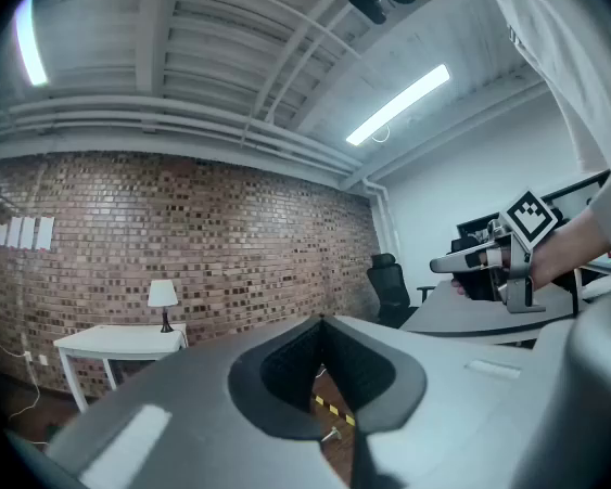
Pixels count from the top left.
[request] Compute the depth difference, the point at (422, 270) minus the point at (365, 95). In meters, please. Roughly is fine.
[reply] My estimate is 0.7 metres.
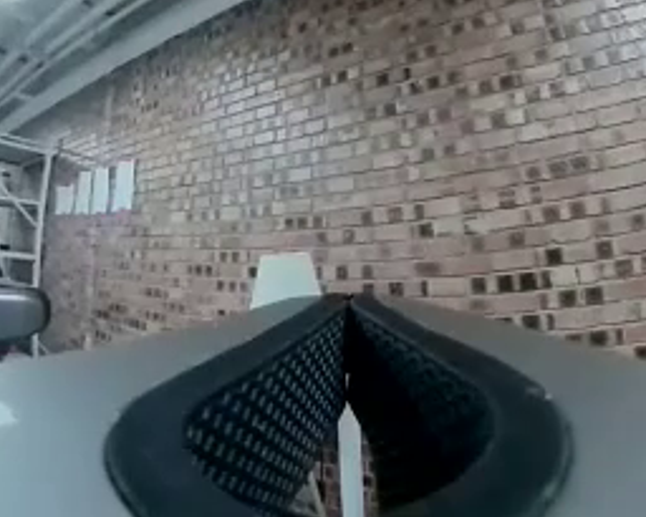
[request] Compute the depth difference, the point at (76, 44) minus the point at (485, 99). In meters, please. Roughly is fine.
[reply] My estimate is 1.1 metres.
